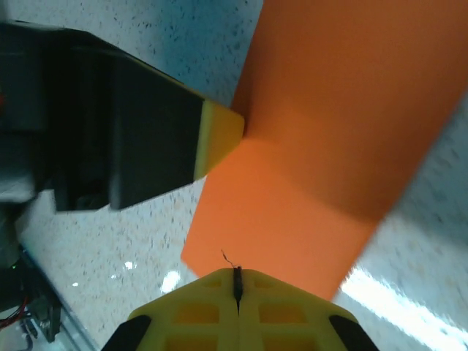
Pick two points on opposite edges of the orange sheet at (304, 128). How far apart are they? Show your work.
Real size ~ 9.1 cm
Edges: (233, 105), (416, 165)
Size in the image = sqrt((416 - 233)**2 + (165 - 105)**2) = 193 px
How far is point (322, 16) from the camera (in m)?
0.12
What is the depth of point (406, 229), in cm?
11.3
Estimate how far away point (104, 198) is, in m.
0.12
